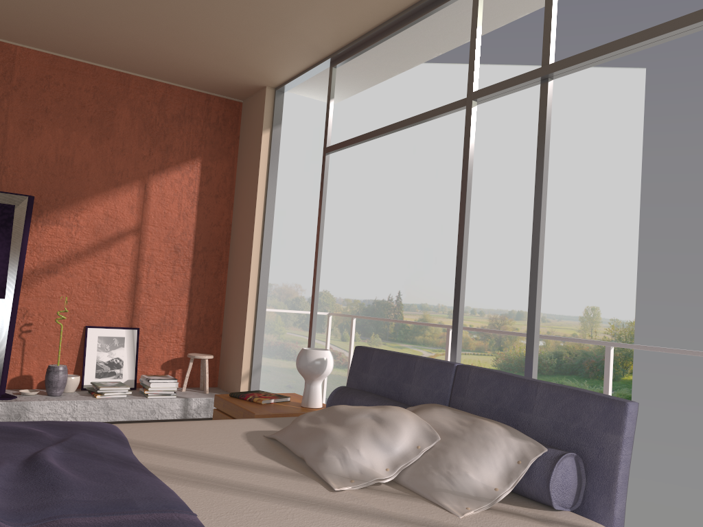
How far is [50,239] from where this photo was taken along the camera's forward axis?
5228 millimetres

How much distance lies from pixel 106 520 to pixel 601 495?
4.97 ft

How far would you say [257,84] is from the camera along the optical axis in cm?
566

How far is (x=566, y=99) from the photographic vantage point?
22.1 metres

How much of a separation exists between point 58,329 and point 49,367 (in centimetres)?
47

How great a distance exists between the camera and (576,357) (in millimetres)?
21351

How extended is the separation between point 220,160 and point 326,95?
4.04ft

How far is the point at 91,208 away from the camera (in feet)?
17.7

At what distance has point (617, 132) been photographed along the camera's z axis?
2174 centimetres

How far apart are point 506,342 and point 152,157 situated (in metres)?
18.0

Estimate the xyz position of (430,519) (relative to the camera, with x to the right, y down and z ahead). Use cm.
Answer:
(23, 76, 180)

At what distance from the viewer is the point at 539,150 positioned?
301 cm

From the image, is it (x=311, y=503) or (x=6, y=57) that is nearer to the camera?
(x=311, y=503)

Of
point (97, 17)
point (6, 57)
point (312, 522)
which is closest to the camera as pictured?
point (312, 522)

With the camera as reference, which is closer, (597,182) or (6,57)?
(6,57)

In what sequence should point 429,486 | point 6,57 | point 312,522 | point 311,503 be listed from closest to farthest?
point 312,522
point 311,503
point 429,486
point 6,57

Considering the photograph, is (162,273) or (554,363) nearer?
(162,273)

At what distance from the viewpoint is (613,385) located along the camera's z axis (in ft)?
69.3

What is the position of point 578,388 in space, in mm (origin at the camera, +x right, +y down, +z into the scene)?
(821, 453, 2202)

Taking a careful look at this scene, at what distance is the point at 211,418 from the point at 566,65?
176 inches

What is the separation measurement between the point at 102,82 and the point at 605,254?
1958 cm

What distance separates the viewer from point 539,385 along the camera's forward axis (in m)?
2.31

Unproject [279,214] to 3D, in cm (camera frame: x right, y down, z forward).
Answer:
(-272, -186, 2308)
